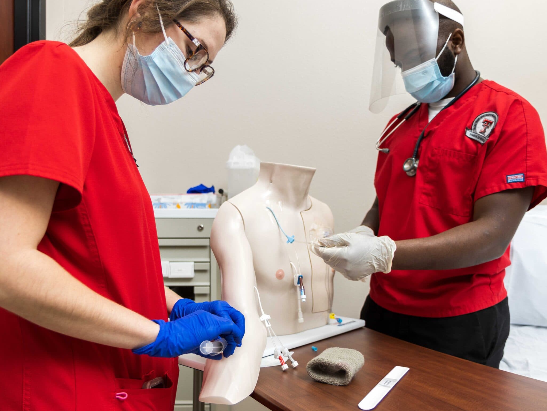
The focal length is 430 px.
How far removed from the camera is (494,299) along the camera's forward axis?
4.42 feet

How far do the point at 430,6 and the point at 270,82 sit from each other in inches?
48.0

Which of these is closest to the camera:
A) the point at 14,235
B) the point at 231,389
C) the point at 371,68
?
the point at 14,235

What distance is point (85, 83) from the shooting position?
0.69 m

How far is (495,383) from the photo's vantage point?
3.23ft

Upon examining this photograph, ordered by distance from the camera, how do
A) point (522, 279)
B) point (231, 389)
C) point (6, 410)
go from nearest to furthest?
1. point (6, 410)
2. point (231, 389)
3. point (522, 279)

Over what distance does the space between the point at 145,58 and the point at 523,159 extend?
1.08m

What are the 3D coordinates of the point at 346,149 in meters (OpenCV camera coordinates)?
(0.43, -0.33, 2.46)

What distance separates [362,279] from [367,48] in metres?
1.62

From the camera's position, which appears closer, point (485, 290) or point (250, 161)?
point (485, 290)

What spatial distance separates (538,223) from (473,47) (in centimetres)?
103

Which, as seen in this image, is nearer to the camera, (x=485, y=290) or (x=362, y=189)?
(x=485, y=290)

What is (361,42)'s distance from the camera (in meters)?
2.41

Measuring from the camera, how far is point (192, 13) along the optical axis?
0.92 metres

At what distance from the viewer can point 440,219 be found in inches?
54.2

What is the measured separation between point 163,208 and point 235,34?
1.10 metres

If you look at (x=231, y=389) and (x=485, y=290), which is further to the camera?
(x=485, y=290)

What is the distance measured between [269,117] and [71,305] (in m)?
1.99

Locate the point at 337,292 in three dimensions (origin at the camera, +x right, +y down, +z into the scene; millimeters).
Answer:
(383, 520, 2520)

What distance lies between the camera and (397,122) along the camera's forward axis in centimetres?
170

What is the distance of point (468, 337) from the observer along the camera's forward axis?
132cm

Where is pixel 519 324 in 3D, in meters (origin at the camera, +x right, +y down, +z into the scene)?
(1.20, 0.58, 2.01)

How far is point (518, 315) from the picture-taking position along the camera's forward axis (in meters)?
1.99
